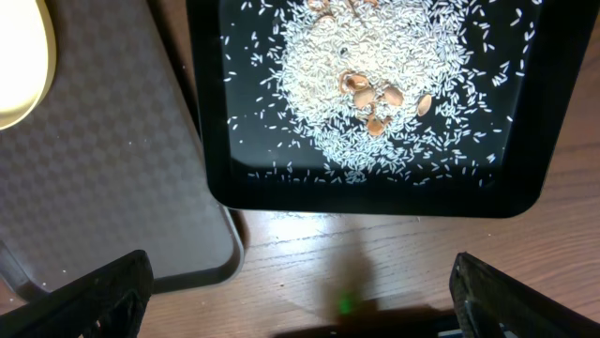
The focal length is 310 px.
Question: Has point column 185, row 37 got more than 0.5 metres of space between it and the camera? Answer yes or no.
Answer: No.

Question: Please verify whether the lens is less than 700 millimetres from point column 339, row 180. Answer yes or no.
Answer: Yes.

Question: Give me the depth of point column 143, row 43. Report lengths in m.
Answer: 0.260

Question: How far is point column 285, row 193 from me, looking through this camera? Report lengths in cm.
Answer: 28.9

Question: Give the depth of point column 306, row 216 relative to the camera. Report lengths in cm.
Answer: 30.8

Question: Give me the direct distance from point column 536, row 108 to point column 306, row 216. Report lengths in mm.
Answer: 217

